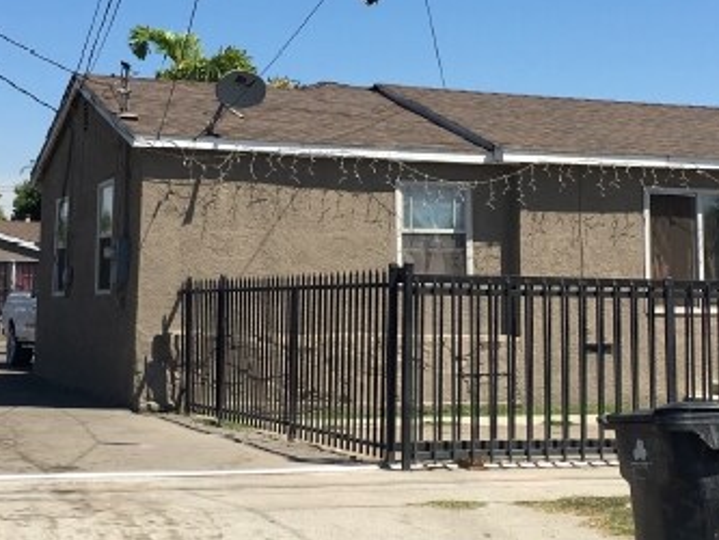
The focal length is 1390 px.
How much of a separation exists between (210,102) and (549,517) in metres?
9.76

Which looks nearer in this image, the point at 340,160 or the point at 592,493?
the point at 592,493

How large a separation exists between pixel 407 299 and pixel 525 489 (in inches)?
67.6

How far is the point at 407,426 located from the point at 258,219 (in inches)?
231

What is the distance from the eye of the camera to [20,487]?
998 centimetres

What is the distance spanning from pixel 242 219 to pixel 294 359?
3854mm

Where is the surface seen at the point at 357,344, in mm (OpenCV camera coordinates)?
(-17, 625, 11893)

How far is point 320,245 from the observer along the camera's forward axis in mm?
16780

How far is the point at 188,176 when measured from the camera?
16149 mm

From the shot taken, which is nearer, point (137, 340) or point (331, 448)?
point (331, 448)

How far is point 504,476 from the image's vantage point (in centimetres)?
1111

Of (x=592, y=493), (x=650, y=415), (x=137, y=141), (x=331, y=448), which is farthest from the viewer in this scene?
(x=137, y=141)

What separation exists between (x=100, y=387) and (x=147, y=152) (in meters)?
3.54

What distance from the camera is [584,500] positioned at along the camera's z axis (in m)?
10.2

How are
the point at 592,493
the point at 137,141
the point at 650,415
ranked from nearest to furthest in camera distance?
the point at 650,415
the point at 592,493
the point at 137,141

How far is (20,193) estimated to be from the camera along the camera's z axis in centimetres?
6488

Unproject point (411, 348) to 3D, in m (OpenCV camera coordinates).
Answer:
(0.41, 0.62, 11.07)

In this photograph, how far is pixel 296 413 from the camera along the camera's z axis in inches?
517

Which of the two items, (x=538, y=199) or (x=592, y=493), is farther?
(x=538, y=199)

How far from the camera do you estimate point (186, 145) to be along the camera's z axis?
1585 cm

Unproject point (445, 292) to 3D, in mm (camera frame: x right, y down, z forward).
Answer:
(708, 181, 11426)

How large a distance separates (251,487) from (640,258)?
8.94 metres

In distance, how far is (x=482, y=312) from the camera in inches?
669
